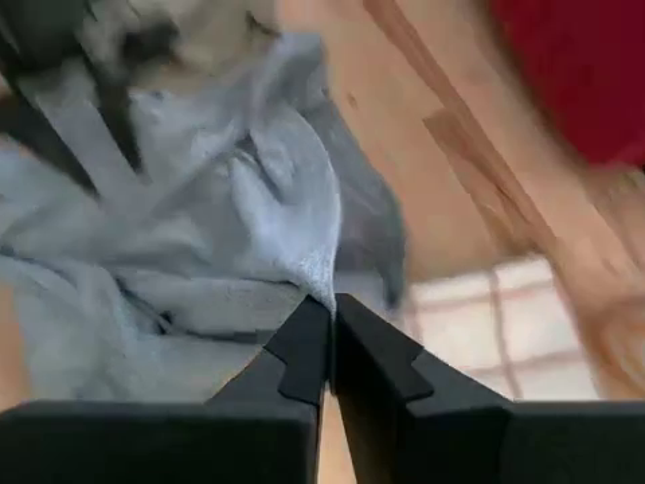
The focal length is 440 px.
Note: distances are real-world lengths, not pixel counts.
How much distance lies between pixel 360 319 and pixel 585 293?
0.369 meters

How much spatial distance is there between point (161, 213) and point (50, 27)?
15.4 cm

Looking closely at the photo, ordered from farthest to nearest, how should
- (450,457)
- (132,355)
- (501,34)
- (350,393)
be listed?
(501,34) > (132,355) > (350,393) > (450,457)

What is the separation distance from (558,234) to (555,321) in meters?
0.090

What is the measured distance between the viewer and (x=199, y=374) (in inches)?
12.92

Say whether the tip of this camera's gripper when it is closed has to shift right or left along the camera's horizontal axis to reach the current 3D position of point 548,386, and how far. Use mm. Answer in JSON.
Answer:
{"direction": "right", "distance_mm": 166}

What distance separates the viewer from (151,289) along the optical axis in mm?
349

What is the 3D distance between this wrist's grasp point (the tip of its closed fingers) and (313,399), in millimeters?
50

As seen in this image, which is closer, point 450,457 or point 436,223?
point 450,457

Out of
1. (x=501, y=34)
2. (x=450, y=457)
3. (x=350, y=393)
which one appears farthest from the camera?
(x=501, y=34)

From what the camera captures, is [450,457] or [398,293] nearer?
[450,457]

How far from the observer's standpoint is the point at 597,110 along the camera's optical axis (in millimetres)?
330

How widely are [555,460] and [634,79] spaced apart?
0.337m

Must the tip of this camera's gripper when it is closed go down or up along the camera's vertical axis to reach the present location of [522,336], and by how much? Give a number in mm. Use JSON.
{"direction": "down", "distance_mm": 54}

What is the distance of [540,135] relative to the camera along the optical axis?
1.392 feet

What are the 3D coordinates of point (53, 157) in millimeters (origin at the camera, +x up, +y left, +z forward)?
(59, 188, 292)

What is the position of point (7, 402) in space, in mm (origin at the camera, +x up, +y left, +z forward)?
(-142, 278, 365)

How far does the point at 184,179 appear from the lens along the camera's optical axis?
0.365 metres

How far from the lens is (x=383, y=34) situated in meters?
0.456

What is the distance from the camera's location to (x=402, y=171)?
0.417 metres

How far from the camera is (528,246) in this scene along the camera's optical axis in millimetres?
397

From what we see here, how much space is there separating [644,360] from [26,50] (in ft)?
1.523

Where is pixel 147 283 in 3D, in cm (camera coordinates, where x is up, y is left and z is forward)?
(-3.4, 14.5, 35.1)

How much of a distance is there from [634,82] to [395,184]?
0.187 metres

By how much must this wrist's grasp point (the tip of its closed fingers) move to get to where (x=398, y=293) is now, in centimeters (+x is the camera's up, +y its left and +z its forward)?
(-2.2, -5.6, 24.0)

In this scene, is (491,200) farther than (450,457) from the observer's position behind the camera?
Yes

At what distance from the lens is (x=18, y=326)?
0.382 meters
